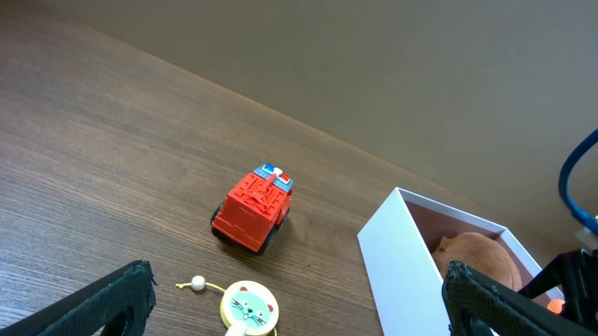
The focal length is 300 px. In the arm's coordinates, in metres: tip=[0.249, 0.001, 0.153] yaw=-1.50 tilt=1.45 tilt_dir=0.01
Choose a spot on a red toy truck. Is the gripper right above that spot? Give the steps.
Red toy truck: at (249, 215)
Going straight down, the gripper lands: below the picture
Gap right in the picture ≈ 0.004 m
Gap up in the picture ≈ 0.141 m
Picture right, in the arm's axes = (cos(yaw), sin(yaw)) = (cos(-1.50), sin(-1.50)) = (0.071, -0.997)
Picture up, in the arm's axes = (-sin(yaw), cos(yaw)) = (0.997, 0.071)
Move = gap right × picture right + gap up × picture up = 0.004 × (0.071, -0.997) + 0.141 × (0.997, 0.071) = (0.141, 0.006) m
Target = tip + move = (0.249, 0.001) + (0.141, 0.006) = (0.390, 0.007) m
Distance to move = √(0.141² + 0.006²) = 0.141 m
Lined up (within 0.02 m)? 0.141 ≥ 0.02, so no
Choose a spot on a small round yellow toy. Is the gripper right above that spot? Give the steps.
Small round yellow toy: at (249, 311)
Going straight down, the gripper lands: below the picture
Gap right in the picture ≈ 0.030 m
Gap up in the picture ≈ 0.083 m
Picture right, in the arm's axes = (cos(yaw), sin(yaw)) = (cos(-1.50), sin(-1.50)) = (0.071, -0.997)
Picture up, in the arm's axes = (-sin(yaw), cos(yaw)) = (0.997, 0.071)
Move = gap right × picture right + gap up × picture up = 0.030 × (0.071, -0.997) + 0.083 × (0.997, 0.071) = (0.085, -0.024) m
Target = tip + move = (0.249, 0.001) + (0.085, -0.024) = (0.334, -0.023) m
Distance to move = √(0.085² + (-0.024)²) = 0.088 m
Lined up (within 0.02 m)? 0.088 ≥ 0.02, so no
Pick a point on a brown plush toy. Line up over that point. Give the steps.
Brown plush toy: at (470, 248)
Going straight down, the gripper lands: below the picture
Gap right in the picture ≈ 0.270 m
Gap up in the picture ≈ 0.187 m
Picture right, in the arm's axes = (cos(yaw), sin(yaw)) = (cos(-1.50), sin(-1.50)) = (0.071, -0.997)
Picture up, in the arm's axes = (-sin(yaw), cos(yaw)) = (0.997, 0.071)
Move = gap right × picture right + gap up × picture up = 0.270 × (0.071, -0.997) + 0.187 × (0.997, 0.071) = (0.206, -0.256) m
Target = tip + move = (0.249, 0.001) + (0.206, -0.256) = (0.455, -0.255) m
Distance to move = √(0.206² + (-0.256)²) = 0.329 m
Lined up already (within 0.02 m)? 0.329 ≥ 0.02, so no
